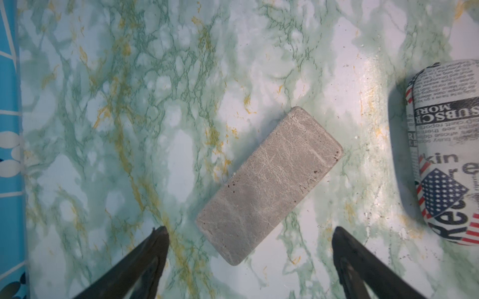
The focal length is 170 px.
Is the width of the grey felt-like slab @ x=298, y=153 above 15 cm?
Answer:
no
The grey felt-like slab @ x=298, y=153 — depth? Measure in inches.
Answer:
approx. 6.5 in
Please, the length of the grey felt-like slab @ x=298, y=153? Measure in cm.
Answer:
approx. 16.0 cm
